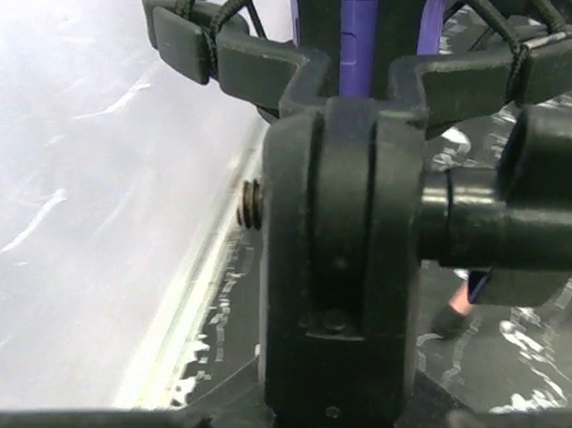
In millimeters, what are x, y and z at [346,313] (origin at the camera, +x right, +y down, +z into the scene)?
(7, 11, 61)

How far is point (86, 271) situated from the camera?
43.0 cm

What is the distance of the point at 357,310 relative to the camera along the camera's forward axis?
6.1 cm

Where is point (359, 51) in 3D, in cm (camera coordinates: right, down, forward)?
(1.5, -3.3, 11.3)

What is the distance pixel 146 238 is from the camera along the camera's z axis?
0.49 metres

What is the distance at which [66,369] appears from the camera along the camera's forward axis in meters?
0.42

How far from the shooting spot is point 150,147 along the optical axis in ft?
1.57

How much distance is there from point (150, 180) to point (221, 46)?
398 millimetres

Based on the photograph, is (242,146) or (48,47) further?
(242,146)

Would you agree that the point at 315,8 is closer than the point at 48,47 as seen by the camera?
Yes

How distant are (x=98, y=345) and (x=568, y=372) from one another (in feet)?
1.19

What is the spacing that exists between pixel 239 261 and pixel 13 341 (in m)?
0.19

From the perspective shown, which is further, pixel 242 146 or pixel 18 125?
pixel 242 146

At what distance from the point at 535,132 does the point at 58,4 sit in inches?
15.03

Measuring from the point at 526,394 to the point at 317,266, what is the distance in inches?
14.61

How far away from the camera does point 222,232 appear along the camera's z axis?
20.55 inches

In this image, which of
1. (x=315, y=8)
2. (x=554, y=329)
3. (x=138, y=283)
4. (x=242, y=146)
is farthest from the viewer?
(x=242, y=146)

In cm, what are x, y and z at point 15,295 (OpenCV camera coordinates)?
(-17.5, 5.4, 37.6)

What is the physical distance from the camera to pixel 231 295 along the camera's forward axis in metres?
0.48

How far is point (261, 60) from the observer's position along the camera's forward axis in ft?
0.32

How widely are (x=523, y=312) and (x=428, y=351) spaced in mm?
80

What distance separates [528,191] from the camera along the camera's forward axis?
61mm

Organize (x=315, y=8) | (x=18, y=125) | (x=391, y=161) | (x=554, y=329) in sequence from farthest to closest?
(x=554, y=329)
(x=18, y=125)
(x=315, y=8)
(x=391, y=161)
